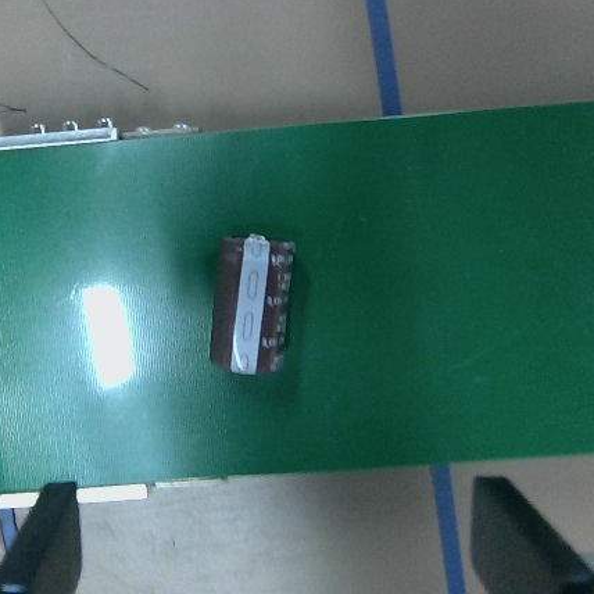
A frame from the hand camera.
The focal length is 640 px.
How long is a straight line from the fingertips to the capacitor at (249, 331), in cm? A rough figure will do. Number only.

10

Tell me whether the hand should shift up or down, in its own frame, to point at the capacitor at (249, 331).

up

